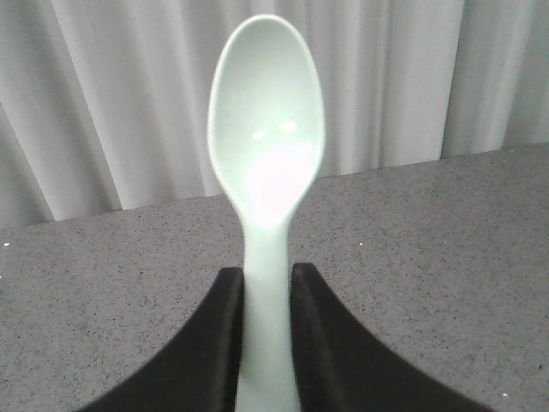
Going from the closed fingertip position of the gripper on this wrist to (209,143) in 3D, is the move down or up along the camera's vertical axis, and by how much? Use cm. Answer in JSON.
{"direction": "up", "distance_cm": 4.6}

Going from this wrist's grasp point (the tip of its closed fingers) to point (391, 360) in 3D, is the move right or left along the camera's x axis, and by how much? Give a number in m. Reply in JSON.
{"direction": "right", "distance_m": 0.022}

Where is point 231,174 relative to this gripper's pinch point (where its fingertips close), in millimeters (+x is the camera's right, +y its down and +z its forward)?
(-12, -35, 34)

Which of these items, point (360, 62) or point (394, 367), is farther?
point (360, 62)

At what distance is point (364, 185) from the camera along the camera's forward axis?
0.743 meters

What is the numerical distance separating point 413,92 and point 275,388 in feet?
2.293

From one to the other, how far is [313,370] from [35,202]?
81.0 cm

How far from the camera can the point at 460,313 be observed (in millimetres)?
511

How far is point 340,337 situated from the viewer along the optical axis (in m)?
0.081

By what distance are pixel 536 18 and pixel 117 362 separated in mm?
797

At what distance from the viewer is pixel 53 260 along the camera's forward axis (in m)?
0.667

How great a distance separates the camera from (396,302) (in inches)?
20.99

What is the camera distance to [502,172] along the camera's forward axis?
0.732m

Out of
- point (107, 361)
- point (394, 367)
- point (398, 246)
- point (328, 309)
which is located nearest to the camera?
point (394, 367)

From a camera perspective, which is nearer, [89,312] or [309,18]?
[89,312]

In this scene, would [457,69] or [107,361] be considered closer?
[107,361]

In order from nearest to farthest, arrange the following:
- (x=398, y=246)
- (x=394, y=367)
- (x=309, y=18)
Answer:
(x=394, y=367) < (x=398, y=246) < (x=309, y=18)

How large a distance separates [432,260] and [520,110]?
39.6cm

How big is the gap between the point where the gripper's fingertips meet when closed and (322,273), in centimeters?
47.9

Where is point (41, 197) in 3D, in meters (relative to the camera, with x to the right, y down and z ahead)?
(-0.396, 0.015, 0.766)

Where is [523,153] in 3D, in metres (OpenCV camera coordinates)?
(0.467, -0.065, 0.774)

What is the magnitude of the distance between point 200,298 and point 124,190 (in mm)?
266

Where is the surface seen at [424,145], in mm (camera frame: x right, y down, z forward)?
(288, -79, 772)

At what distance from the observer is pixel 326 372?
0.232 feet

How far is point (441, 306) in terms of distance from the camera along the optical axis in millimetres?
521

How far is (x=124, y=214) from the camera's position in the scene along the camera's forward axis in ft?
2.451

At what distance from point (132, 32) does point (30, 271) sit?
390 mm
